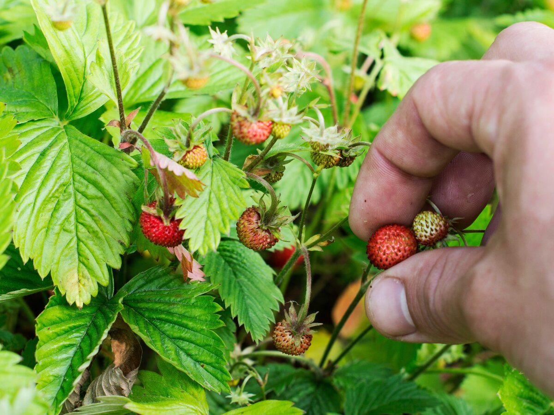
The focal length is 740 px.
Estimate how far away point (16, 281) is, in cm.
20.8
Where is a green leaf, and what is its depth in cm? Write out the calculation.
Pixel: (72, 207)
Endpoints: (53, 121), (87, 303)
Apparent size = √((87 - 53)² + (303 - 121)²) = 185 px
True size ≈ 4.8 cm
Distance from the camera = focal length × true size / apparent size = 740 × 4.8 / 185 = 19.2 cm
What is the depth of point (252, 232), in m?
0.195
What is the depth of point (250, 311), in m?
0.218
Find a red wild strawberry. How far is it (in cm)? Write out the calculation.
Pixel: (293, 333)
Endpoints: (282, 352), (303, 306)
Apparent size = √((303 - 282)² + (352 - 306)²) = 51 px
True size ≈ 1.4 cm
Distance from the camera = focal length × true size / apparent size = 740 × 1.4 / 51 = 20.3 cm
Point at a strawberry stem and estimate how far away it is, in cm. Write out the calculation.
Pixel: (346, 314)
Endpoints: (319, 365), (370, 263)
Apparent size = √((370 - 319)² + (365 - 263)²) = 114 px
True size ≈ 3.5 cm
Distance from the camera = focal length × true size / apparent size = 740 × 3.5 / 114 = 22.7 cm
